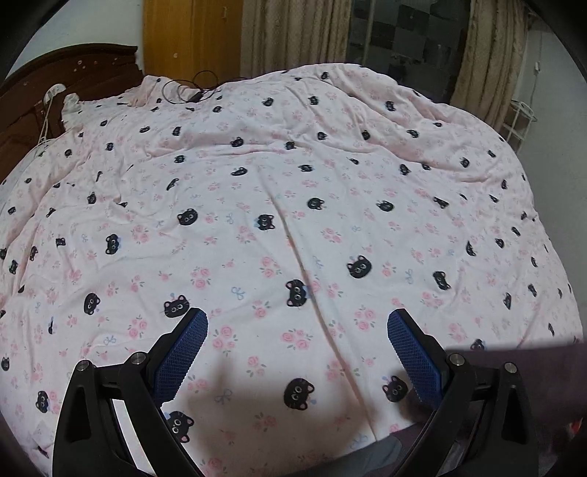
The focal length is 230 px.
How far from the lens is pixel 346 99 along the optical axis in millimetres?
512

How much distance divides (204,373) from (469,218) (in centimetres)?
52.4

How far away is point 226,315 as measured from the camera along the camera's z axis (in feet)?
0.74

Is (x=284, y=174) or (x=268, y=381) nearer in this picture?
(x=268, y=381)

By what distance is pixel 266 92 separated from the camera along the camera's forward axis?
0.51m

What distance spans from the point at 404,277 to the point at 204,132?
519mm

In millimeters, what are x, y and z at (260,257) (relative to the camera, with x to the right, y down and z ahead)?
(-43, 11, 284)

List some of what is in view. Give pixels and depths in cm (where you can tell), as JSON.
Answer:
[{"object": "black cable", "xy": [194, 91]}, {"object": "white wire rack", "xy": [520, 121]}, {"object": "garment", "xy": [531, 371]}, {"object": "bedspread", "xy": [293, 183], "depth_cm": 40.1}, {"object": "dark wooden headboard", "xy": [73, 73]}, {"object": "wardrobe", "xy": [191, 33]}]

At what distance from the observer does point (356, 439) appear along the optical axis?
0.479 feet

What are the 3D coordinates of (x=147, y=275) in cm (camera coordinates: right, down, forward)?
(-18.8, 3.3, 24.4)

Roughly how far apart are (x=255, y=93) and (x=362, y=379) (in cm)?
67.1

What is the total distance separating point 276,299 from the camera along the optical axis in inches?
9.71

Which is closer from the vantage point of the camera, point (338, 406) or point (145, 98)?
point (338, 406)

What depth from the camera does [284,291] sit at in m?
0.25

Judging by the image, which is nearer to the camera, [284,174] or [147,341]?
[147,341]

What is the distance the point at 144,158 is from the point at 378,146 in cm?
59.4

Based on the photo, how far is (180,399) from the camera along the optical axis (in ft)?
0.52

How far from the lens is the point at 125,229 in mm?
286
